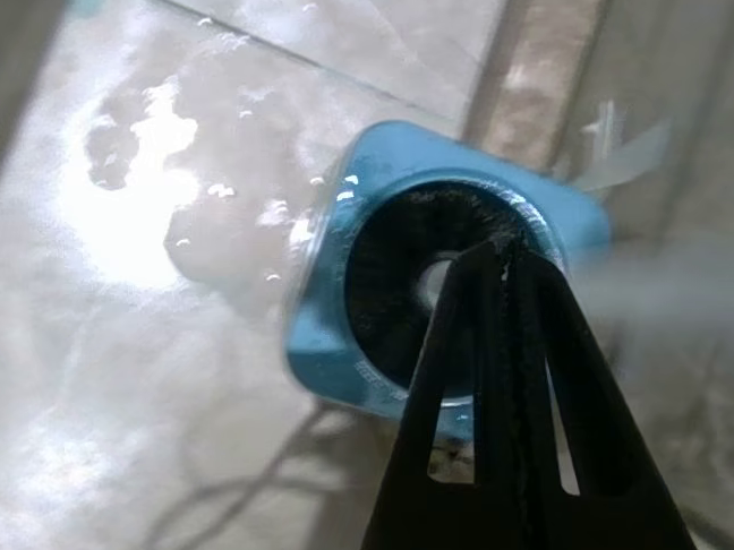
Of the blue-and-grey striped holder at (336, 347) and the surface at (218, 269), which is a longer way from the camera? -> I'd go with the surface at (218, 269).
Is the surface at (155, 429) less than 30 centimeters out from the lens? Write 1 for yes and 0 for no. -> 0
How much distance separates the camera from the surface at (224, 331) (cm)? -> It's about 41.7 centimeters away.
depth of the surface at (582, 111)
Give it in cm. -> 37.8 centimeters or so.
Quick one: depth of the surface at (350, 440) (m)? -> Around 0.434 meters.
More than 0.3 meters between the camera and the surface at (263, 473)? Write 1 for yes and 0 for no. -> 1
